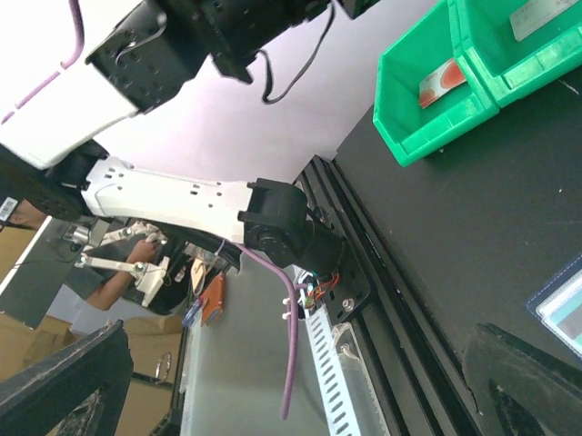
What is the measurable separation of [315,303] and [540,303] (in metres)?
0.277

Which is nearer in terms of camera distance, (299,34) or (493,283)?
(493,283)

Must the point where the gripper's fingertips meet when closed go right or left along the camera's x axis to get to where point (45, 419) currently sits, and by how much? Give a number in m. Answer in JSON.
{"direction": "left", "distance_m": 0.047}

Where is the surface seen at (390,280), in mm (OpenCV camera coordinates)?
(116, 69, 398)

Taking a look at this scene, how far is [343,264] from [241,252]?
0.413 m

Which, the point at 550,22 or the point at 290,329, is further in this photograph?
the point at 290,329

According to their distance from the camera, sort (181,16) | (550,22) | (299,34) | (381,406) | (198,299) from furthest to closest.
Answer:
(198,299), (299,34), (550,22), (381,406), (181,16)

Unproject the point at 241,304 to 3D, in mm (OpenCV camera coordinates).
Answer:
(-90, 169, 702)

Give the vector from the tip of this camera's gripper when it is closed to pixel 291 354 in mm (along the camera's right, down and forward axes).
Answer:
(3, 144, 367)

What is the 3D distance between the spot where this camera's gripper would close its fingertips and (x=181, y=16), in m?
0.235

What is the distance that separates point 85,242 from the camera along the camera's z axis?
894 millimetres

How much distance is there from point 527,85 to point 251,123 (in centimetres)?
48.1

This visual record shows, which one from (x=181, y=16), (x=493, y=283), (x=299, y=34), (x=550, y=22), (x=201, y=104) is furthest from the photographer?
(x=201, y=104)

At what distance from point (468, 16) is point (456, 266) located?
0.847 ft

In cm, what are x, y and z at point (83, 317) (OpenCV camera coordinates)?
(-198.0, 95.6, 342.0)

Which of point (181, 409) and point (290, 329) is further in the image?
point (181, 409)

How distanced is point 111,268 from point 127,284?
0.116 m

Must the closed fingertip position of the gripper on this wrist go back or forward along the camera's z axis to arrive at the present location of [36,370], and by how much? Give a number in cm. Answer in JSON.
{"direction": "back", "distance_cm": 2.8}

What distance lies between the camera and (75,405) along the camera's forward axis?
74 mm

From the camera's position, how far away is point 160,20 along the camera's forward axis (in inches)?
9.25

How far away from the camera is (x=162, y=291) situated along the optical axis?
1.396 m

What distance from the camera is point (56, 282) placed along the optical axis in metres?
0.893

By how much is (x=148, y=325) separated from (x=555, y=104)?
3.469 m

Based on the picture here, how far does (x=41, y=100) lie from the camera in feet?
1.034

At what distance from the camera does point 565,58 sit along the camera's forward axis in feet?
0.971

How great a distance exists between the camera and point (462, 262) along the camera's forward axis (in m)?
0.329

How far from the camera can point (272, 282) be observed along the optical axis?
63.0 centimetres
